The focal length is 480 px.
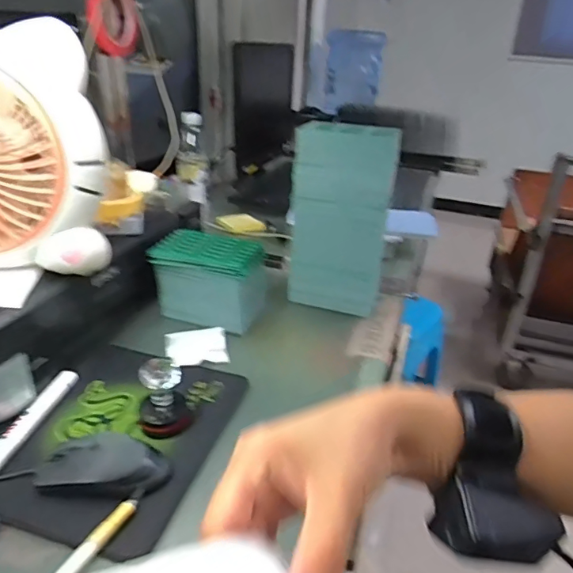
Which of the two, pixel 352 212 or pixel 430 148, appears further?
pixel 430 148

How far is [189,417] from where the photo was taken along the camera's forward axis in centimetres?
51.1

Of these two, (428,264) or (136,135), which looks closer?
(136,135)

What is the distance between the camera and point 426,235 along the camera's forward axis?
0.949 metres

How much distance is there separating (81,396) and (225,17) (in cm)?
156.7

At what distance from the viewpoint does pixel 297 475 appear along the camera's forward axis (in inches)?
8.87

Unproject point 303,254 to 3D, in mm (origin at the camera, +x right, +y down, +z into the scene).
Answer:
(26, -49, 725)

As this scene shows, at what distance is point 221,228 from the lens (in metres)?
1.045

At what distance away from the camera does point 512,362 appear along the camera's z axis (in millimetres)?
1687

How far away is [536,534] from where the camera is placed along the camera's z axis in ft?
0.813

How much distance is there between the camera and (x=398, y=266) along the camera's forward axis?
91.8cm

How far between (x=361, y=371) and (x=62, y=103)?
46.5 cm

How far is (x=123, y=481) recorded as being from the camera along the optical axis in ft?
1.423

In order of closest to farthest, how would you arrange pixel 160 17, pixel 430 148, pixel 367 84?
pixel 430 148 → pixel 160 17 → pixel 367 84

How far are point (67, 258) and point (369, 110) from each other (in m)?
1.310

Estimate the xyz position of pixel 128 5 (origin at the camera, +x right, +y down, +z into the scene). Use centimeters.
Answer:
(-27.3, -48.6, 82.4)

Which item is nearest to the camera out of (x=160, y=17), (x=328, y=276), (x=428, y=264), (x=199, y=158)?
(x=328, y=276)

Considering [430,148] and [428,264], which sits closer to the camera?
[430,148]

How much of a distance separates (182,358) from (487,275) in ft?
5.957

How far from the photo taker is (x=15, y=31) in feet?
1.480

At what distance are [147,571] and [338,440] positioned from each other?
0.346ft

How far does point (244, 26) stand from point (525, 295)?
1.319m

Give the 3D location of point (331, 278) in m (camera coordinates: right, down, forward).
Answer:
(0.068, -0.013, 0.726)
